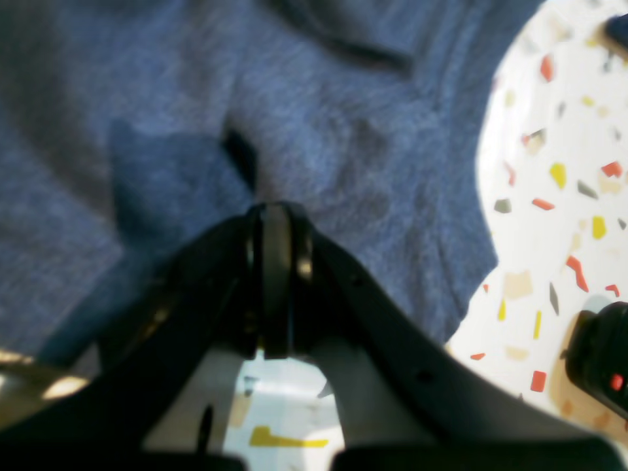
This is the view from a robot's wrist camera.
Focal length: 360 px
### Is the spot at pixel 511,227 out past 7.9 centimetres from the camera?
yes

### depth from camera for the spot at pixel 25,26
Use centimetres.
8.9 centimetres, roughly.

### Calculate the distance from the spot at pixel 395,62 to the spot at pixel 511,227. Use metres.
I'd say 0.091 metres.

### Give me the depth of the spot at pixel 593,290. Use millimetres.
Roughly 194 millimetres.

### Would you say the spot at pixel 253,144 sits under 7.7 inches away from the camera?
yes

